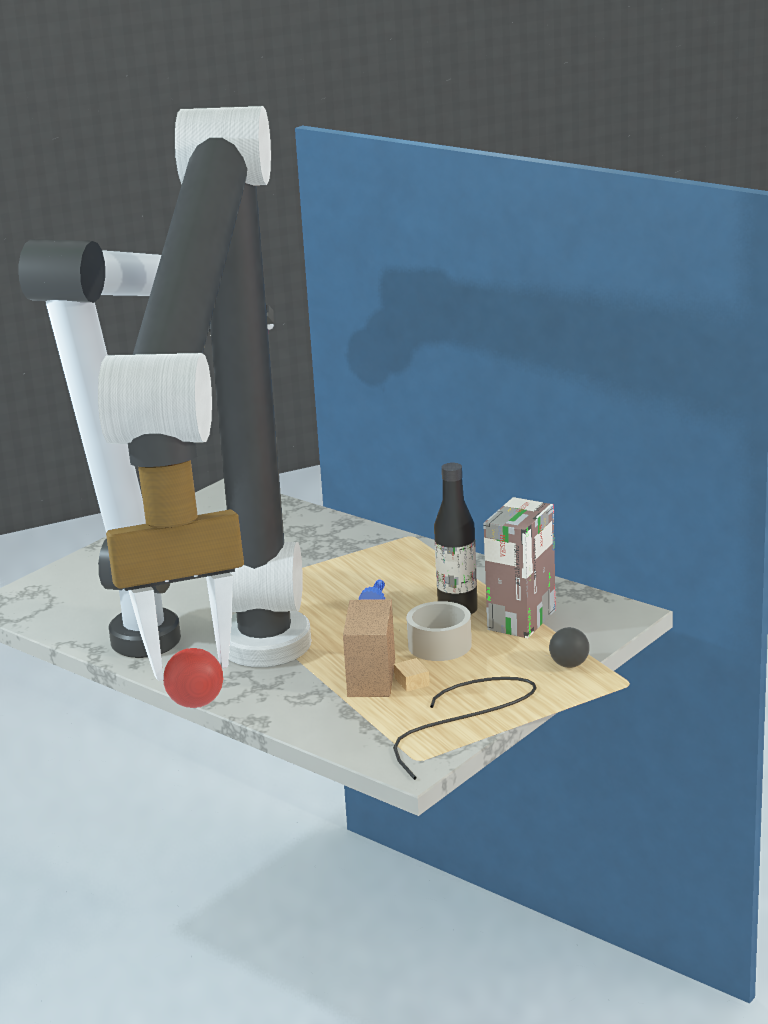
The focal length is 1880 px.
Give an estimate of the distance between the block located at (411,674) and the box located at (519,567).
The segment joining the block located at (411,674) and the box located at (519,567) has a length of 0.7 ft.
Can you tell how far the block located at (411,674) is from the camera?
The block located at (411,674) sits 8.5 ft from the camera.
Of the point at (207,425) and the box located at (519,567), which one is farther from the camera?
Between the box located at (519,567) and the point at (207,425), the more distant from the lens is the box located at (519,567).
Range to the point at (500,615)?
Along the camera's viewing axis, the point at (500,615) is 9.0 ft out.
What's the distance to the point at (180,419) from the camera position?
The depth at the point at (180,419) is 6.8 ft.
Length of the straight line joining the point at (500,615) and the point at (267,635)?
In the real scene, the point at (500,615) and the point at (267,635) are separated by 1.1 ft, point to point.
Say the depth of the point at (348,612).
The point at (348,612) is at a depth of 8.6 ft.
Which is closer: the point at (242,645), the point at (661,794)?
Weighing the point at (242,645) against the point at (661,794) for camera distance, the nearer is the point at (242,645).
